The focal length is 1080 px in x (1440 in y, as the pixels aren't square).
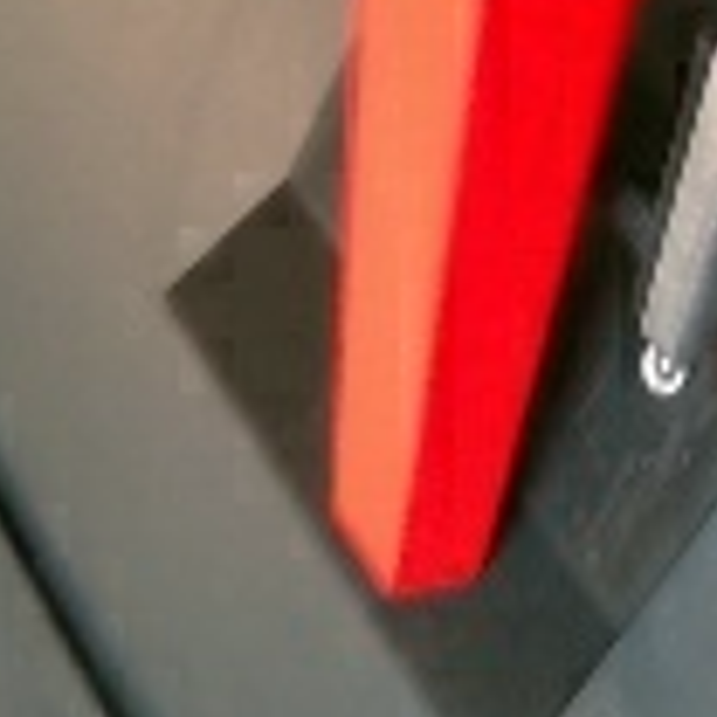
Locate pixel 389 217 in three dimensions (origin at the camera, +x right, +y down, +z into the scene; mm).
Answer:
(5, -16, 165)

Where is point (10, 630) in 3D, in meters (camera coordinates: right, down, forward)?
(-0.113, 0.066, 0.359)

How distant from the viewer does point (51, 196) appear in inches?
13.59

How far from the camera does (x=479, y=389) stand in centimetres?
18.9

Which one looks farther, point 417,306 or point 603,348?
point 603,348

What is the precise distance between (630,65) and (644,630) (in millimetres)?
98

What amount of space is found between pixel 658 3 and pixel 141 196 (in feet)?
0.532

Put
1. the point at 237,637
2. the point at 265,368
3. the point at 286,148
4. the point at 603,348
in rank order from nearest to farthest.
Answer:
the point at 603,348
the point at 265,368
the point at 286,148
the point at 237,637

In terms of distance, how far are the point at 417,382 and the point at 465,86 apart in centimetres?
5.8

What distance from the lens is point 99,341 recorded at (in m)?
0.342

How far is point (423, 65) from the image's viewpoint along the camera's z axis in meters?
0.139

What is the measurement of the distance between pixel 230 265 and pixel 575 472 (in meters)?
0.094

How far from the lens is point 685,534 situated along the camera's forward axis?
237 mm

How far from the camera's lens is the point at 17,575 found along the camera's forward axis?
14.30 inches

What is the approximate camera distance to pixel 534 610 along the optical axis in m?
0.250

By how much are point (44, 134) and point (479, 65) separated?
0.242 meters

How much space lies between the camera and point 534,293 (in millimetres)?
172

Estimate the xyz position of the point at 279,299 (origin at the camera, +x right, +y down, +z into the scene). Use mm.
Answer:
(-20, -11, 272)

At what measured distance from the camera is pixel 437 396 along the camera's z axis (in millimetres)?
188

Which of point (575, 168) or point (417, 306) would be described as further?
point (417, 306)

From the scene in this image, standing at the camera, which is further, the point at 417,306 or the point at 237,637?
the point at 237,637

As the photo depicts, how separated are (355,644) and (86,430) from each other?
0.108 metres

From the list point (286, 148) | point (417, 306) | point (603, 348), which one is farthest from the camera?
point (286, 148)
